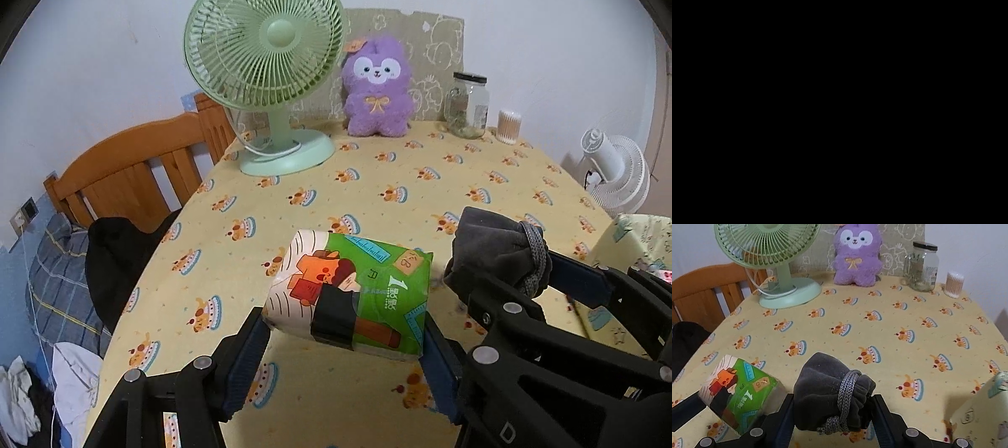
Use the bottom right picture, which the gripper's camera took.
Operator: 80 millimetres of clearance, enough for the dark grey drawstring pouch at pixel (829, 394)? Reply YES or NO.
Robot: YES
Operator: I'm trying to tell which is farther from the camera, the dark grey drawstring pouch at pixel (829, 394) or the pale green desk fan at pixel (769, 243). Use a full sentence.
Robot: Of the dark grey drawstring pouch at pixel (829, 394) and the pale green desk fan at pixel (769, 243), the more distant from the viewpoint is the pale green desk fan.
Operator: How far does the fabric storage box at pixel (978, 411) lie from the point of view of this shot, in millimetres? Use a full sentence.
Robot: The range from the camera to the fabric storage box at pixel (978, 411) is 109 millimetres.
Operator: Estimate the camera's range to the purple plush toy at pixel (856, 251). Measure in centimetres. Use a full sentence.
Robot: The depth of the purple plush toy at pixel (856, 251) is 40.7 centimetres.
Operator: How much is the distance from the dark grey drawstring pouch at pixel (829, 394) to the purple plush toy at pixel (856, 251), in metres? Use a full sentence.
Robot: The dark grey drawstring pouch at pixel (829, 394) and the purple plush toy at pixel (856, 251) are 0.428 metres apart.
